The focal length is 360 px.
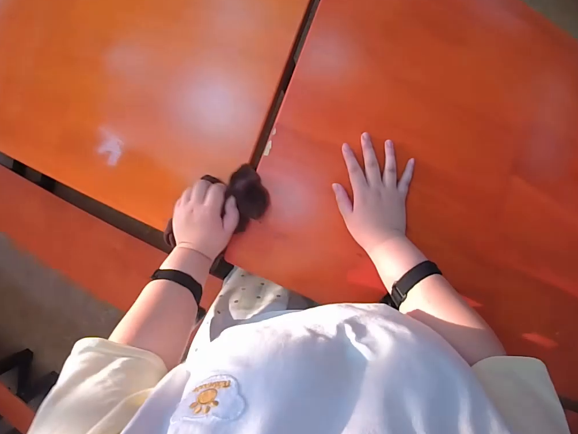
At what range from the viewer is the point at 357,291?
0.551m

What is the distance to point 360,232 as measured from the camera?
0.498 meters

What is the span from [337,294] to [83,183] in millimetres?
491

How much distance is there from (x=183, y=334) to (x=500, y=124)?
56.4 cm

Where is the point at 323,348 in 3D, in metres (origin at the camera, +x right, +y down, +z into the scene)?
(0.029, 0.102, 0.264)

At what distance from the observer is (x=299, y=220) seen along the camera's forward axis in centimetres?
54.5

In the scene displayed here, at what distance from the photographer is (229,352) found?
0.263 m

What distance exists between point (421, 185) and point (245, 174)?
10.52 inches

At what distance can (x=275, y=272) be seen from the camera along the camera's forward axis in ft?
1.828

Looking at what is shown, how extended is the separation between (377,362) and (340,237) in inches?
11.96

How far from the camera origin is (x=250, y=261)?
21.81 inches

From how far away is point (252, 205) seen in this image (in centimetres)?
52.0

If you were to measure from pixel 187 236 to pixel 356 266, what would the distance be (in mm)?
262

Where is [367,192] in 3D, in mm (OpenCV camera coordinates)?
(111, -34, 492)

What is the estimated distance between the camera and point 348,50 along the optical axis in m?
0.510

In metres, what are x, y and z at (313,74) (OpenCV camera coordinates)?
(0.044, -0.218, 0.518)

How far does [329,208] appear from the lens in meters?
0.537

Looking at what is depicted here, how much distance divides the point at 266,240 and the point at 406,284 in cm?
22.7
